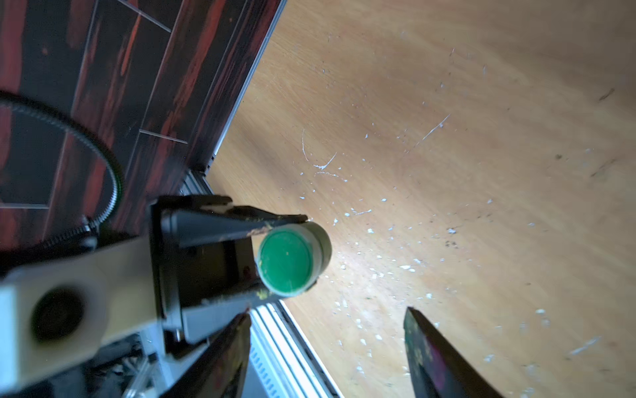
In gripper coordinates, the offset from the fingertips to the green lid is 1.8 cm to the left, 1.7 cm up and 2.1 cm forward.
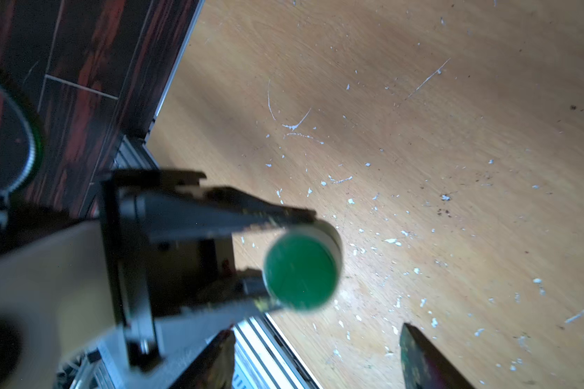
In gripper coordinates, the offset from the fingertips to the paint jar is 0.3 cm to the left, 3.2 cm up and 0.9 cm forward.
